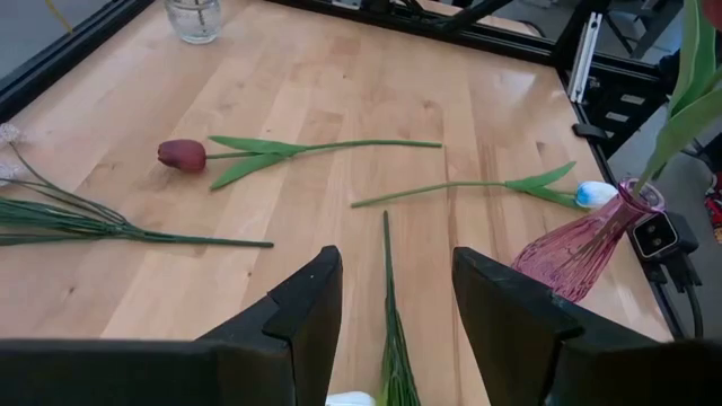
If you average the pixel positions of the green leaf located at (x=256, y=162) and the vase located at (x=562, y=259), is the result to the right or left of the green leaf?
right
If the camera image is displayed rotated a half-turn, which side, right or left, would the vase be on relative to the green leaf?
left
